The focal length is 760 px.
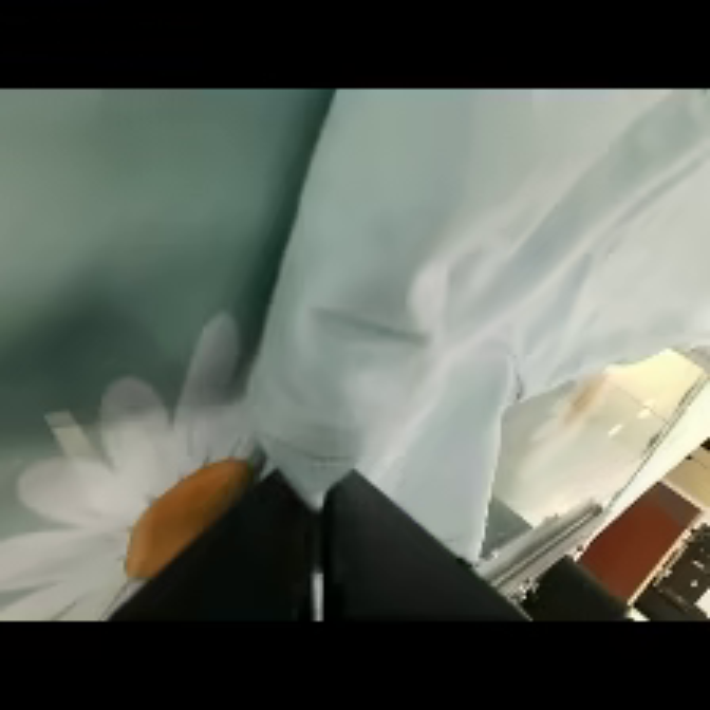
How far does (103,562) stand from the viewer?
176mm

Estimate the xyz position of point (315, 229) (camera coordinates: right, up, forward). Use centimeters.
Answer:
(-0.3, 2.8, 15.5)

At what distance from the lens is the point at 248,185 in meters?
0.139

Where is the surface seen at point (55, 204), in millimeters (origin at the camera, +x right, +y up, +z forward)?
(-41, 24, 112)

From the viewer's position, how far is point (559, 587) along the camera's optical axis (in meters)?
0.673

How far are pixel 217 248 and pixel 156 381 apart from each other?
0.099 ft

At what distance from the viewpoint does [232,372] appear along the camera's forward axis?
0.554 ft

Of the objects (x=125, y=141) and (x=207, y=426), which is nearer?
(x=125, y=141)

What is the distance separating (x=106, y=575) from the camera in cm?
18.0

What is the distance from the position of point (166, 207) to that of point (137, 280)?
1.4 cm

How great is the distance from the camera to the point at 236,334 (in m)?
0.162

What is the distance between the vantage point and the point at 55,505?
15.2cm

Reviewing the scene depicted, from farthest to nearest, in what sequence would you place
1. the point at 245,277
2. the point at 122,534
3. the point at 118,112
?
1. the point at 122,534
2. the point at 245,277
3. the point at 118,112

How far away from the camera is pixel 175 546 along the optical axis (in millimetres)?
195

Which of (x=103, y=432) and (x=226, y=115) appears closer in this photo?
(x=226, y=115)

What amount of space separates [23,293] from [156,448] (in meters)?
0.057

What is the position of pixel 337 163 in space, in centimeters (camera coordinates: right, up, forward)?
(0.1, 4.0, 14.9)

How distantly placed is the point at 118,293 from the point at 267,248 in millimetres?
34

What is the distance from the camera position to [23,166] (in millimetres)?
105

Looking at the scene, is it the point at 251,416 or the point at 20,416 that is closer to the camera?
the point at 20,416

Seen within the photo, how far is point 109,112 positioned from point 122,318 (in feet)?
0.126

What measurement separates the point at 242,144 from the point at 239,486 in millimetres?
99

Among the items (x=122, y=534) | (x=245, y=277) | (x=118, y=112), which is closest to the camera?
(x=118, y=112)
